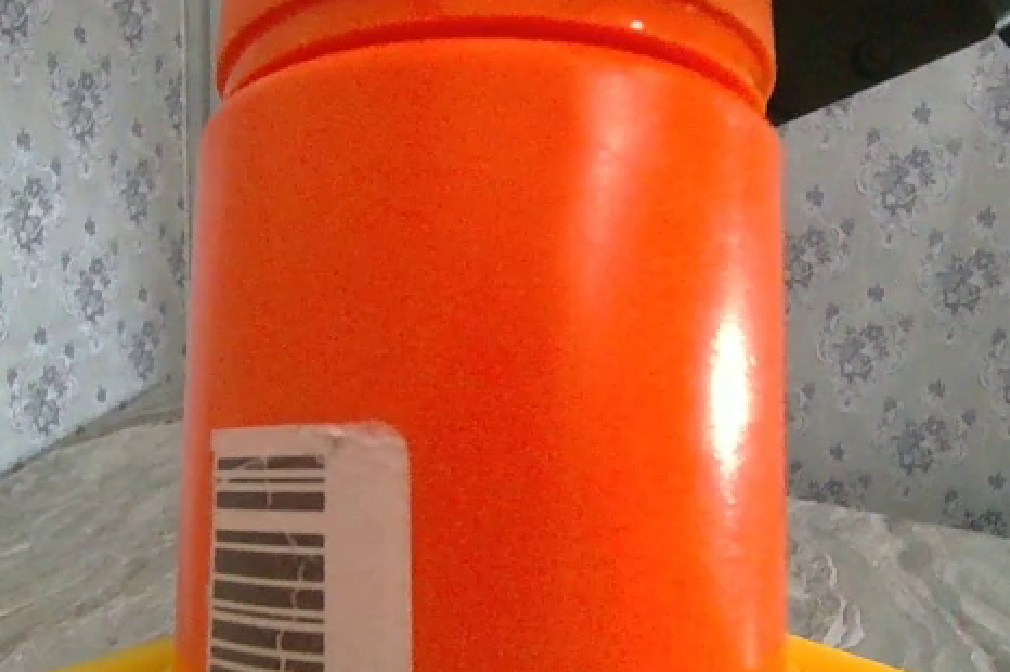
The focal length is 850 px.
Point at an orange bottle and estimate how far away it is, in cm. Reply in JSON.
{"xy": [482, 616], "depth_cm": 5.3}
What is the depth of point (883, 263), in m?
0.620
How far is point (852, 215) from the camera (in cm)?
61.5
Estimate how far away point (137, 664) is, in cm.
7.7
